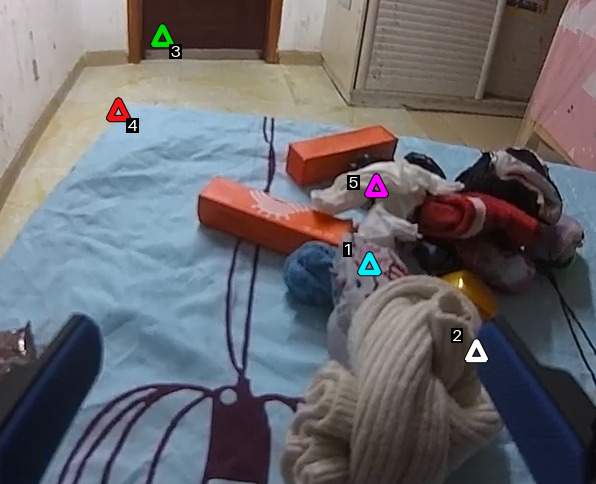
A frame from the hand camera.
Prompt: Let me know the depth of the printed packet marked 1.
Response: 217 mm

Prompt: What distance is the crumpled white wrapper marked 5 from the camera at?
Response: 258 mm

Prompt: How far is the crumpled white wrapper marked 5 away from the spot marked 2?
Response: 158 mm

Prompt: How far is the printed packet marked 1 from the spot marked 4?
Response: 2087 mm

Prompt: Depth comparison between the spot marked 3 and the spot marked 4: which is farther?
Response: the spot marked 3

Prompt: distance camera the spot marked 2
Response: 113 mm

